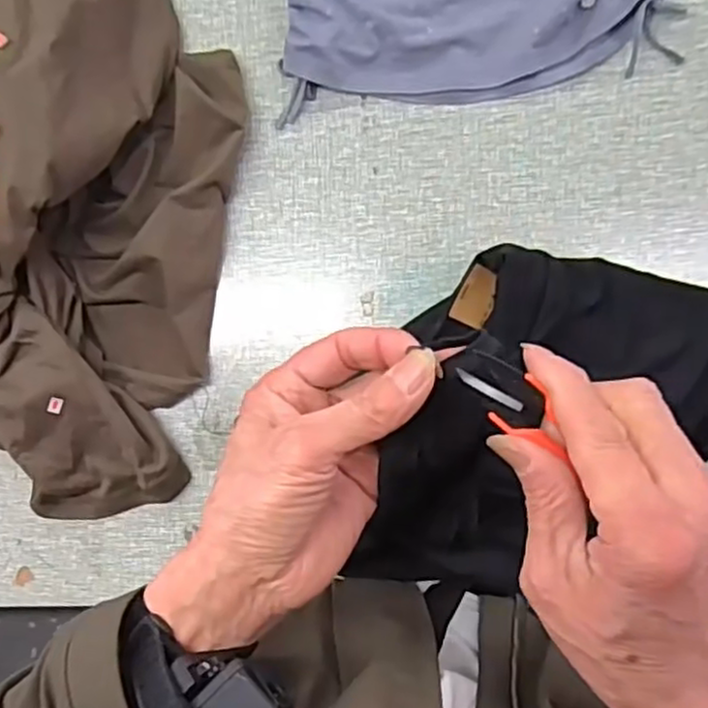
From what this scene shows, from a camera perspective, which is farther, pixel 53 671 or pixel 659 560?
pixel 53 671

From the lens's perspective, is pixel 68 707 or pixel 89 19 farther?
pixel 89 19

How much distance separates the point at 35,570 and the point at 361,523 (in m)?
0.39

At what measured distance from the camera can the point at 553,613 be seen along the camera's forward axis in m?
0.29

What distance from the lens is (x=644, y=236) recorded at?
0.59 metres

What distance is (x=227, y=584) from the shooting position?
297 millimetres

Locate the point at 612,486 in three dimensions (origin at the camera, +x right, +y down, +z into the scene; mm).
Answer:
(96, 52, 278)

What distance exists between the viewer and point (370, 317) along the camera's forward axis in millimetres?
589

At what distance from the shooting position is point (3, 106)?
0.51 meters

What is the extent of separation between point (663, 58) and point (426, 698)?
0.51 metres

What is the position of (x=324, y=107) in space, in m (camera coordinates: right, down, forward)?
(-0.026, -0.192, 0.600)

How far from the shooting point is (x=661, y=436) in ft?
0.95

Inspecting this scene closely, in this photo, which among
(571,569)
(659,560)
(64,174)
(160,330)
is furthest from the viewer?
(160,330)

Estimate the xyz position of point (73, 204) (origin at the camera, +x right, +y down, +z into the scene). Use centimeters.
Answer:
(-23.0, -12.0, 57.8)

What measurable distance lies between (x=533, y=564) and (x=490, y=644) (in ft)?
0.40

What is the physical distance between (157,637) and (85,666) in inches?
1.62

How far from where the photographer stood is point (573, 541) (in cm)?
29.7

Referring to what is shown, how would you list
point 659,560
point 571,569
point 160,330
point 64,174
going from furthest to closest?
point 160,330 → point 64,174 → point 571,569 → point 659,560

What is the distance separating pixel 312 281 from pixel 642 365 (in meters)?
0.26

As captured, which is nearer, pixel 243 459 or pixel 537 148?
pixel 243 459

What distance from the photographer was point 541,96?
59.8 centimetres

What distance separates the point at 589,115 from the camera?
59.8cm

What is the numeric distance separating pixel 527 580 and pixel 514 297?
283mm
